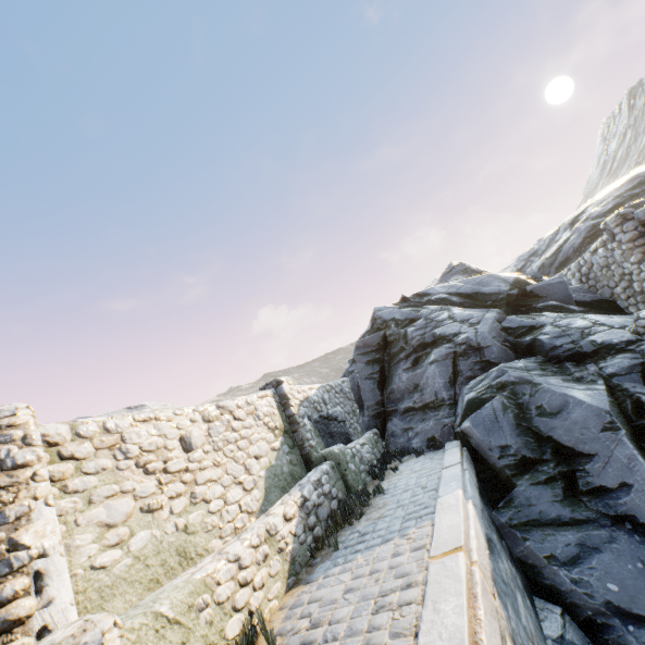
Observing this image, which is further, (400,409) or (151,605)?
(400,409)

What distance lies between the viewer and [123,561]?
3844 millimetres

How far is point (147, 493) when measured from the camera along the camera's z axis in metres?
4.47

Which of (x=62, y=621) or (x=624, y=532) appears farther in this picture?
(x=624, y=532)

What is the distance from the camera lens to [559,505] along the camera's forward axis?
20.3 ft

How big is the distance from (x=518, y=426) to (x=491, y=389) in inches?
38.1

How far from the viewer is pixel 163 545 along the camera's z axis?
4328 mm

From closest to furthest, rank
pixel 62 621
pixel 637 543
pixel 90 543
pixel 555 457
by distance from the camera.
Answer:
pixel 62 621 → pixel 90 543 → pixel 637 543 → pixel 555 457

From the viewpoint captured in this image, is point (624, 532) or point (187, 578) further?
point (624, 532)

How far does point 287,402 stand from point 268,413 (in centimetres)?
77

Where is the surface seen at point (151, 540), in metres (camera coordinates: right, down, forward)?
(-2.08, 2.66, 4.23)

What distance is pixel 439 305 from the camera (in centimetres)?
1141

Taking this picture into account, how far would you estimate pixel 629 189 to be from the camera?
16.1 m

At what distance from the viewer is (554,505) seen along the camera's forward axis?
6.21 metres

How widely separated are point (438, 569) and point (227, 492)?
11.8 ft

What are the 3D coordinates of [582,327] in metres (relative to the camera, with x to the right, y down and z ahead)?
(6.08, 0.14, 8.14)

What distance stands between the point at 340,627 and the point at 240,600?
1.25 m

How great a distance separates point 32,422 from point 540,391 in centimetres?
810

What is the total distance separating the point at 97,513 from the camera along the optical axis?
385 cm

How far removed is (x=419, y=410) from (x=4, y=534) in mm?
8914

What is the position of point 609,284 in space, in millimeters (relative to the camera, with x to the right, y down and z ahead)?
(7271, -949, 8826)

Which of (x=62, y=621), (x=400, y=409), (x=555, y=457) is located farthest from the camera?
(x=400, y=409)

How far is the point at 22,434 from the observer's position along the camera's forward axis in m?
3.41
